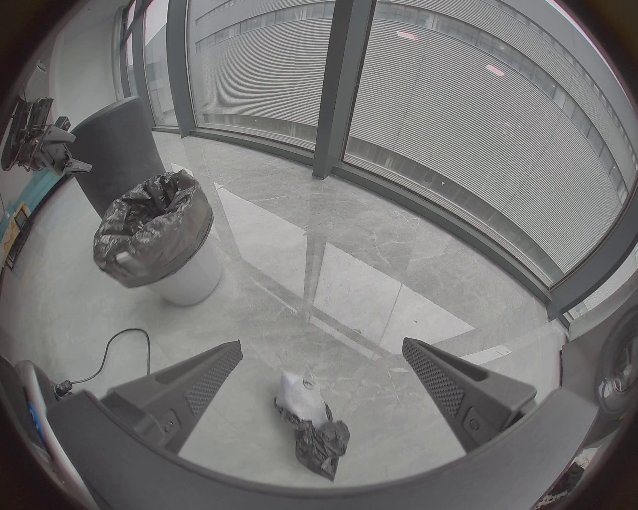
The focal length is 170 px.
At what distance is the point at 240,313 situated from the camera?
363 mm

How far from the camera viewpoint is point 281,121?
77.0cm

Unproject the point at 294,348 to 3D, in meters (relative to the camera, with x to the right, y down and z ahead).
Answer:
(-0.052, 0.194, 0.333)

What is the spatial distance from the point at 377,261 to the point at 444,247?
0.319 m

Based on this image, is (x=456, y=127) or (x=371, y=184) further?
(x=371, y=184)

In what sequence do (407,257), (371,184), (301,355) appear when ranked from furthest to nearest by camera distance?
(371,184) → (407,257) → (301,355)

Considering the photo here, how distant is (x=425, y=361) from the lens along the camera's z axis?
6.9 cm

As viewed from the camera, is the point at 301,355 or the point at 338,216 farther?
the point at 338,216

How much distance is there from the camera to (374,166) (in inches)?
27.64

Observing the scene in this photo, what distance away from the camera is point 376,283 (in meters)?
0.448

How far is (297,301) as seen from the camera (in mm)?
398

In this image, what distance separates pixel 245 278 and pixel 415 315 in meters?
0.450

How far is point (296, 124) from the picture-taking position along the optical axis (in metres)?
0.746

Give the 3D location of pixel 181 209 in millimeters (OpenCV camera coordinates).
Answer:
(-220, -75, 226)

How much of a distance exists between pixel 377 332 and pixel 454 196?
633 millimetres

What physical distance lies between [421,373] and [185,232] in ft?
1.097

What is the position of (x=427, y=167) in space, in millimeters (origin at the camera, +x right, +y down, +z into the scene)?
(432, -351, 576)

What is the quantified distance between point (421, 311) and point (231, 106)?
4.823 ft

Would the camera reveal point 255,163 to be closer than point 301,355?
No

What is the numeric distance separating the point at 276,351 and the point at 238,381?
0.329 ft

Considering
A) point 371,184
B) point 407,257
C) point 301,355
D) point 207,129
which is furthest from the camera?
point 207,129

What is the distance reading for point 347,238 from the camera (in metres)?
0.536

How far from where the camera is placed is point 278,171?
74.1cm
